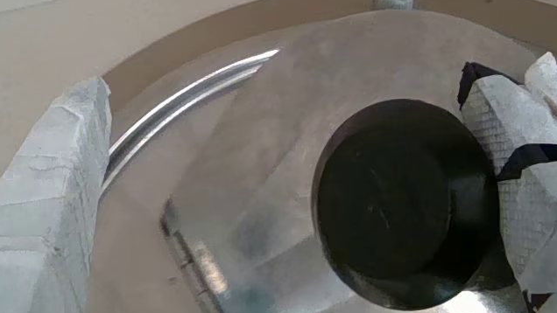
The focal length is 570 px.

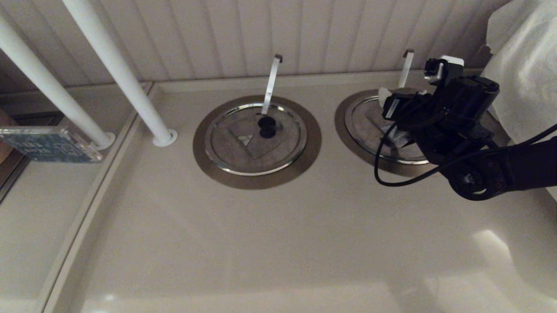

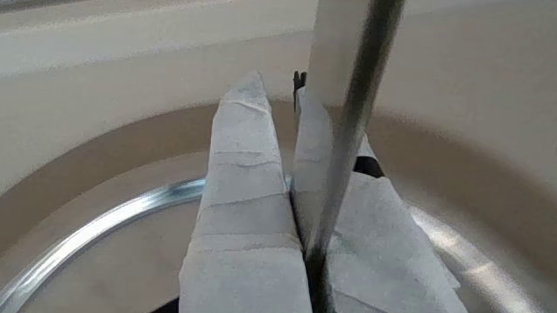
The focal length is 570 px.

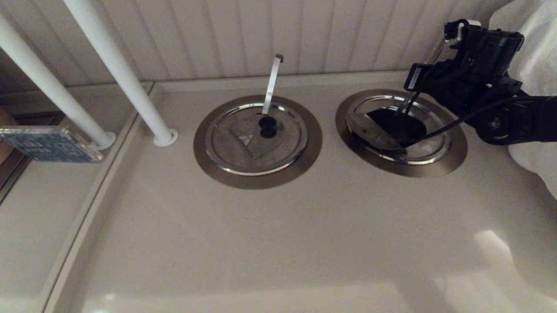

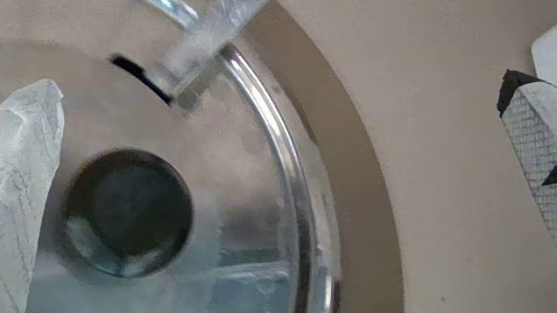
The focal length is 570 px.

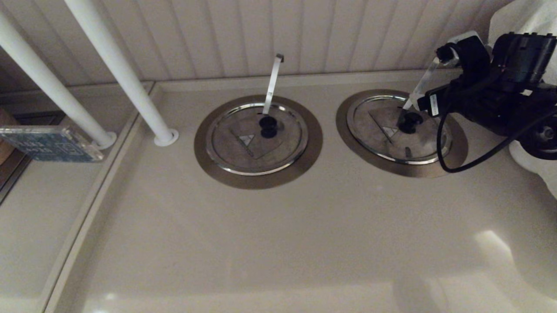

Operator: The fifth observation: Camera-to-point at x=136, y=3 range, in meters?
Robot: 0.234 meters
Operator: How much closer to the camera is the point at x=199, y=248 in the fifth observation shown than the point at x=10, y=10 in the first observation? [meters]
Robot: 0.066 meters
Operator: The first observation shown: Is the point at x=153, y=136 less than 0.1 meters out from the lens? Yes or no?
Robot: no
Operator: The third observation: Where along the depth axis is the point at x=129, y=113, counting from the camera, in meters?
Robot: 0.264 meters
